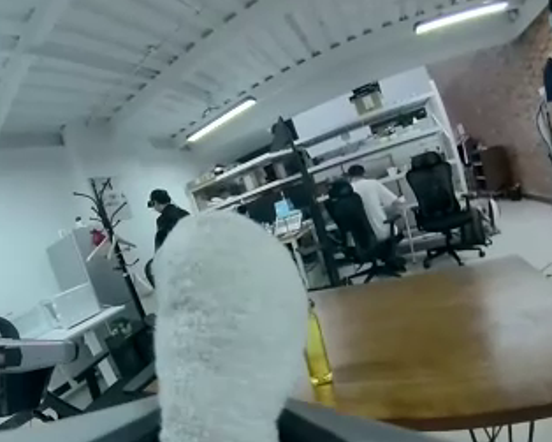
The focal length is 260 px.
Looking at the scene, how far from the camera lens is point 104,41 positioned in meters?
1.82

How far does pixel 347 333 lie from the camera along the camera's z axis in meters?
0.61

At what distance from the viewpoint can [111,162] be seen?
3.04 meters

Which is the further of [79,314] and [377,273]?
[377,273]

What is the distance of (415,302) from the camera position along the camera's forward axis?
0.68 meters

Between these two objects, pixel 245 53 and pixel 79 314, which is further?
pixel 245 53

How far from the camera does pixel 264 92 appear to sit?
3919mm

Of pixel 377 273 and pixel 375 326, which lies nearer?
pixel 375 326

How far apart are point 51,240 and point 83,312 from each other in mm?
1220

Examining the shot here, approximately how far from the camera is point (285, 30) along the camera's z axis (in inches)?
110.40

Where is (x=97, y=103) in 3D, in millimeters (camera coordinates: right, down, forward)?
(-1990, -1451, 2588)

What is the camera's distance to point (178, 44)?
2349mm

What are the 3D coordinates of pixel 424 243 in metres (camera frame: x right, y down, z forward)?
(1.742, 0.226, 3.006)

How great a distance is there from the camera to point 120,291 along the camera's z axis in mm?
2163

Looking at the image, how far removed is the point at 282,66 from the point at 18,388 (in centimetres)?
419.1

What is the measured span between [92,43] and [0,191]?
5.489ft

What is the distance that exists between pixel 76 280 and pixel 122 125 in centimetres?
208.5
